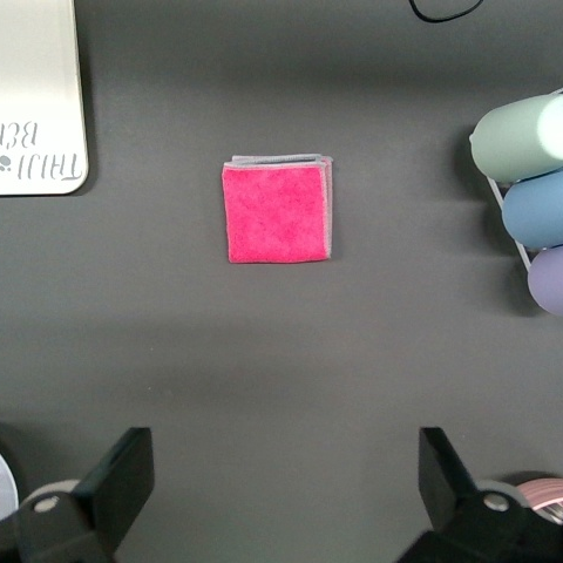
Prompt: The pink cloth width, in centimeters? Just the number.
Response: 12.2

